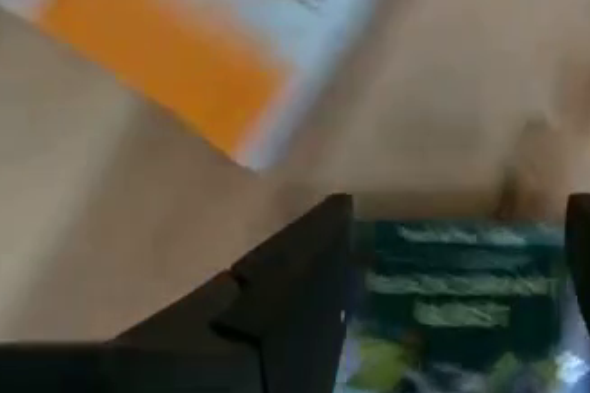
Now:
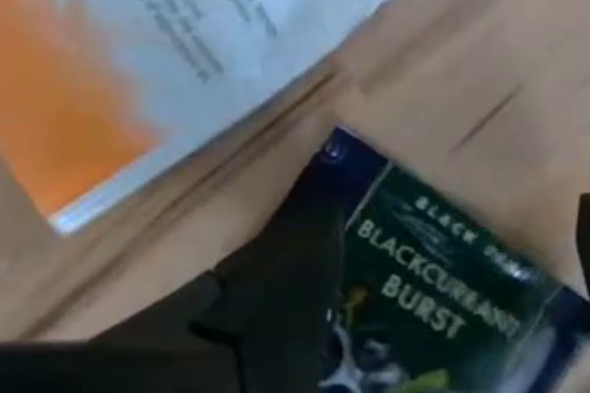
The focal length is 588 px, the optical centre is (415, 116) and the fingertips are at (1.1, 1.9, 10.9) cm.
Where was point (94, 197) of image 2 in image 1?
[261, 129]
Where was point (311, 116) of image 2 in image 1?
[403, 23]
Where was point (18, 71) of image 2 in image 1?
[182, 57]
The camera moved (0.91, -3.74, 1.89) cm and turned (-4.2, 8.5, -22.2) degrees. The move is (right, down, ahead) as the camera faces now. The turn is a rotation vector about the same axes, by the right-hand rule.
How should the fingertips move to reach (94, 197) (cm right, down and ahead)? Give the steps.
In image 1: (261, 129)
Lens distortion: small
Without the rotation = (261, 129) rotated by (4.2, -8.5, 22.2) degrees = (180, 7)
Disparity in y = 7 - 197 = -190 px
Pixels from centre = 7 - 116 = -109 px
Depth = (focal length * move down - pixels from centre * move ahead) / disparity = (588 * (-3.74) - (-109) * 1.89) / (-190) = (-2199.12 - (-206.01)) / (-190) = -1993.11 / (-190) = 10.5 cm
Right of the camera = (x - centre x) * depth / focal length = (94 - 415) * 10.5 / 588 = -5.7 cm
Down from the camera = (y - centre y) * depth / focal length = (197 - 116) * 10.5 / 588 = 1.4 cm
Offset = (right, down, depth) - fingertips = (-5.7, 1.4, 10.5) - (1.1, 1.9, 10.9) = (-6.8, -0.5, -0.4) cm
If I closed now, would that point be between the fingertips? no
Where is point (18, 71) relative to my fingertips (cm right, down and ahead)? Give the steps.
In image 1: (182, 57)
Lens distortion: small
Without the rotation = (182, 57) rotated by (4.2, -8.5, 22.2) degrees = (124, -101)
Disparity in y = -101 - 71 = -172 px
Pixels from centre = -101 - 116 = -217 px
Depth = (focal length * move down - pixels from centre * move ahead) / disparity = (588 * (-3.74) - (-217) * 1.89) / (-172) = (-2199.12 - (-410.13)) / (-172) = -1788.99 / (-172) = 10.4 cm
Right of the camera = (x - centre x) * depth / focal length = (18 - 415) * 10.4 / 588 = -7.0 cm
Down from the camera = (y - centre y) * depth / focal length = (71 - 116) * 10.4 / 588 = -0.8 cm
Offset = (right, down, depth) - fingertips = (-7.0, -0.8, 10.4) - (1.1, 1.9, 10.9) = (-8.1, -2.7, -0.5) cm
If I closed now, would that point be between the fingertips? no
